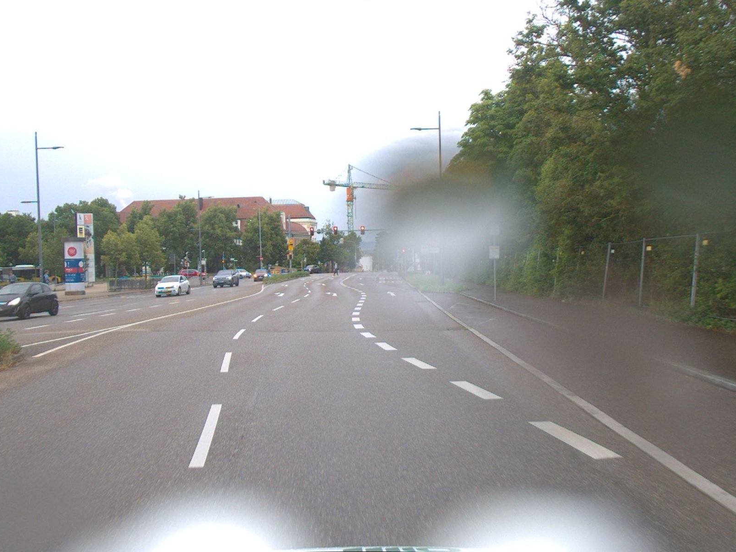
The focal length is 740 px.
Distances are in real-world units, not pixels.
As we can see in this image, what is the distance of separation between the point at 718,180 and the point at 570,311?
877 cm

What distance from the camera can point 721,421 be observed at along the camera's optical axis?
7.34 metres

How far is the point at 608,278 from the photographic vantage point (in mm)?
24813

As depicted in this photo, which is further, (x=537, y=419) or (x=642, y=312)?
(x=642, y=312)

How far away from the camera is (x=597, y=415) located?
7.86 metres

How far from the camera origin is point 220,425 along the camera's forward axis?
7.53 metres

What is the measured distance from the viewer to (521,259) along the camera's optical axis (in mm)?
41740

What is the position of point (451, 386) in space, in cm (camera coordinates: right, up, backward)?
(109, -139, -982)

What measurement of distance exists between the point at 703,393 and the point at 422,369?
13.5 feet

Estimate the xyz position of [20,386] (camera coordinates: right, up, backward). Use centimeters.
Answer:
(-482, -146, -1028)

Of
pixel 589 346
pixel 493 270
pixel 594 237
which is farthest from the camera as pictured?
pixel 493 270

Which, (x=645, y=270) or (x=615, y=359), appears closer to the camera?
(x=615, y=359)

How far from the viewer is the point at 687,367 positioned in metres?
10.6

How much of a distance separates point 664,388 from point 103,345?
11.5m

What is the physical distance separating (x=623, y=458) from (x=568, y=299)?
75.8 feet

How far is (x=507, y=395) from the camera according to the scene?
9.22 m

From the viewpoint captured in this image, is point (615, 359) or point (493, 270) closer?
point (615, 359)

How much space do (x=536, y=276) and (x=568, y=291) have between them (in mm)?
5868

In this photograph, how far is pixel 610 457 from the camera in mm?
6230

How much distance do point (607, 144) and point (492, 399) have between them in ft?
49.7

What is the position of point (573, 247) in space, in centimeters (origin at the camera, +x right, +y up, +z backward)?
(814, 106, -2952)

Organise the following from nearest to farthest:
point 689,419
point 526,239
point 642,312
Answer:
1. point 689,419
2. point 642,312
3. point 526,239

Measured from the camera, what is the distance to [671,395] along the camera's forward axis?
8829 mm
